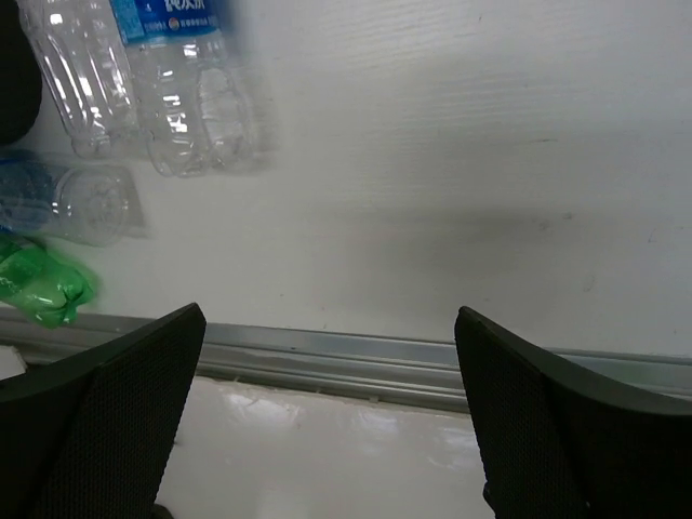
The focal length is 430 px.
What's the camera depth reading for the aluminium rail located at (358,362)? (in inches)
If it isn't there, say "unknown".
approx. 15.2 inches
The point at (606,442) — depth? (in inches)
approx. 2.5 inches
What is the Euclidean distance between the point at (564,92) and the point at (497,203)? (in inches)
approx. 2.9 inches
